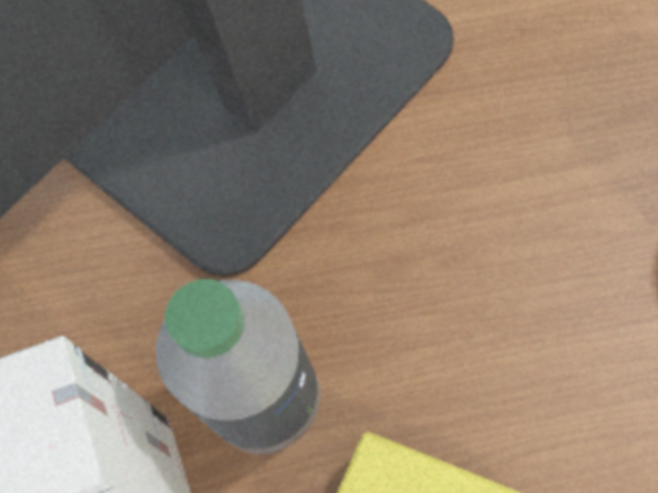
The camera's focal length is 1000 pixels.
Tell me the distance from the viewpoint to the surface at x=52, y=280. Give it in cm. No need to be exact.
59 cm

I'm trying to figure out if the box at x=5, y=477 or the surface at x=290, y=395 is closer to the camera. Which?
the box at x=5, y=477

How much is the distance from the box at x=5, y=477 to the surface at x=52, y=280? Give it in cm. No need to be exact.
22 cm

Of the two, the bottle at x=237, y=364 and the surface at x=615, y=315, which one is farther back?
the surface at x=615, y=315

From where this photo was taken, how far away is the surface at x=97, y=83? Give it in cm. No need to be exact.
50 cm

